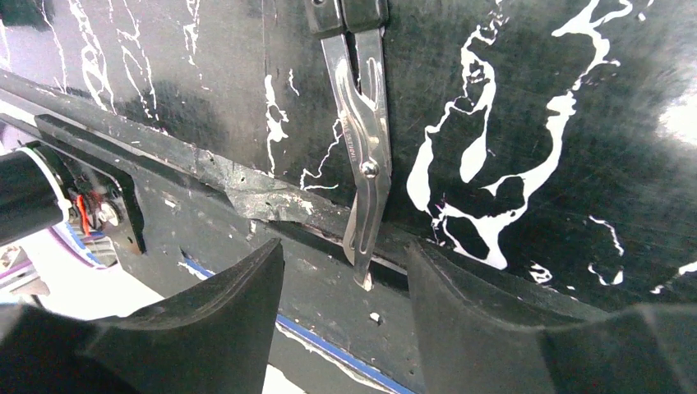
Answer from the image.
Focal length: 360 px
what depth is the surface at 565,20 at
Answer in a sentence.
The surface at 565,20 is at a depth of 3.2 in.
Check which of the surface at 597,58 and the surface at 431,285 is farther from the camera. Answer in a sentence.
Measured from the camera, the farther of the surface at 597,58 and the surface at 431,285 is the surface at 431,285.
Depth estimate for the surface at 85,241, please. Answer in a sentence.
From the viewpoint of this photo, the surface at 85,241 is 13.4 in away.
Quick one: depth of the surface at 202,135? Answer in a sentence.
Looking through the camera, the surface at 202,135 is about 6.8 in away.
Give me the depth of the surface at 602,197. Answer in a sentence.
Along the camera's viewing axis, the surface at 602,197 is 3.7 in out.
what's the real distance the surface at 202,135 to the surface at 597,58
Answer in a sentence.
Between the surface at 202,135 and the surface at 597,58, the distance is 6.2 in.
